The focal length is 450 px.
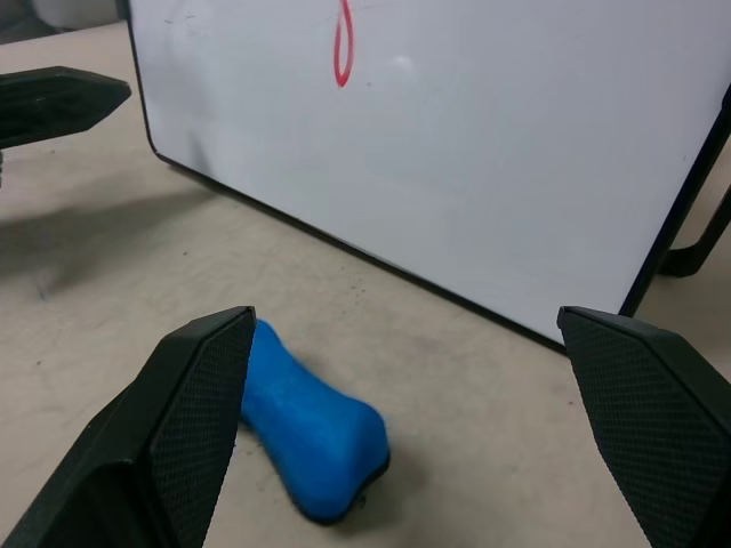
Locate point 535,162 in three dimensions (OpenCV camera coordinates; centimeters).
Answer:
(6.0, -3.8, 15.4)

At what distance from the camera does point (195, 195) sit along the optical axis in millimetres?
283

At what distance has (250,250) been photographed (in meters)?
0.237

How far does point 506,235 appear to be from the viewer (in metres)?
0.172

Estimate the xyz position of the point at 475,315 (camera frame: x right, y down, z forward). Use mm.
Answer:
(52, 19, 200)

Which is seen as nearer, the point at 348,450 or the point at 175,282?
the point at 348,450

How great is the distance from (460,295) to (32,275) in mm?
214

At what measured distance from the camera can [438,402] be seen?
0.168m

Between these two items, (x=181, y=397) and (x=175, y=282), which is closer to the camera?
(x=181, y=397)

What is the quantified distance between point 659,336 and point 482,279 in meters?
0.113

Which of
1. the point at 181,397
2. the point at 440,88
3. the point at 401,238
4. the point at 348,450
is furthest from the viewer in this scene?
the point at 401,238

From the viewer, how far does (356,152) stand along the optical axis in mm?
198

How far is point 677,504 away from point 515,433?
0.096 m

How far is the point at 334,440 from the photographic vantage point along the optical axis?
0.430 feet

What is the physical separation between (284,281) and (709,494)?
0.181 m

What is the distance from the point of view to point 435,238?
0.192 m

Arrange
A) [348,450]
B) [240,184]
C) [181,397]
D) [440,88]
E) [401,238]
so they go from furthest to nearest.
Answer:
[240,184], [401,238], [440,88], [348,450], [181,397]

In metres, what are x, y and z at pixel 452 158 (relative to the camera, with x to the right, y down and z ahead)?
(0.036, -0.044, 0.173)

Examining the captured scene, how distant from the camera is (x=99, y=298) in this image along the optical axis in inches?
8.42

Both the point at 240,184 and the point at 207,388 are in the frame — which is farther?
the point at 240,184

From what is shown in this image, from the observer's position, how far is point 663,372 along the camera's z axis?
0.069 metres

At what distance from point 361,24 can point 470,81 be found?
0.050 metres

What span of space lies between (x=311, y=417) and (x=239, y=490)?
1.38 inches
